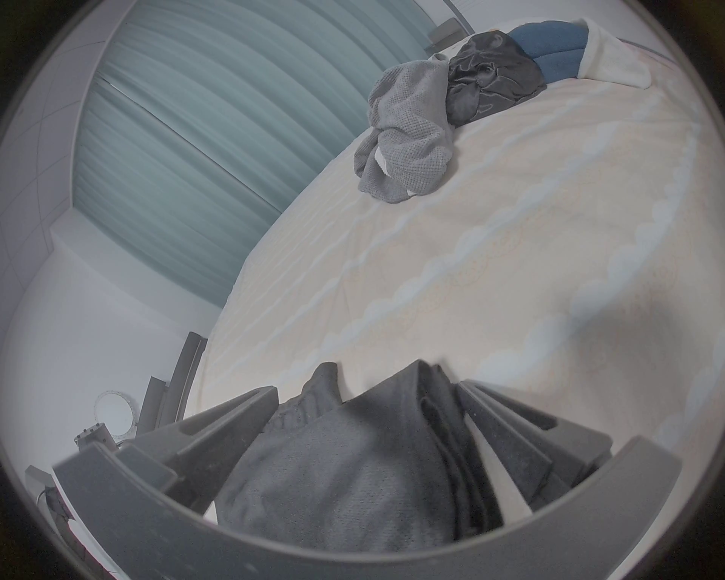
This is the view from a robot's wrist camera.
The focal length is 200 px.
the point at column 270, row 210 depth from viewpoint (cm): 139.7
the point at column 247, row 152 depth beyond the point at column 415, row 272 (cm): 91.1
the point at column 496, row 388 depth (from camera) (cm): 7.4
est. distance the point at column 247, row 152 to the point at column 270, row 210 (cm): 46.9
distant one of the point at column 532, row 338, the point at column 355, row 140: point at column 355, row 140
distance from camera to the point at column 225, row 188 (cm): 121.0
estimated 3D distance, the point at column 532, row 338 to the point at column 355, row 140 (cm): 114.9
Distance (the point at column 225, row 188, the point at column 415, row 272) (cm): 169.5
